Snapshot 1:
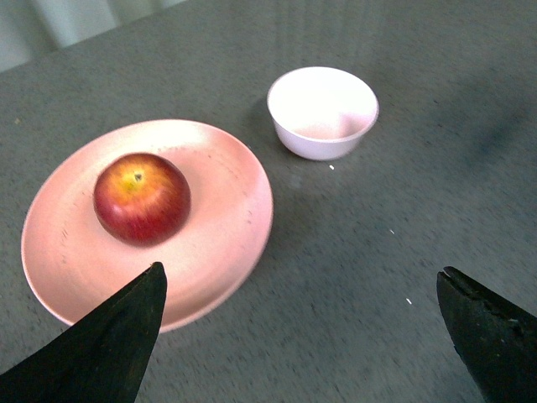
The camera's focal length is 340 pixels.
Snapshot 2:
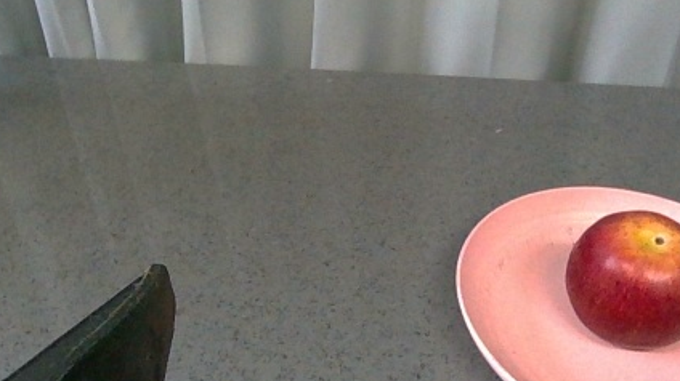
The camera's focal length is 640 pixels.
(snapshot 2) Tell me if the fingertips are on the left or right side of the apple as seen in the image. Left
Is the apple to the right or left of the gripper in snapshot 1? Left
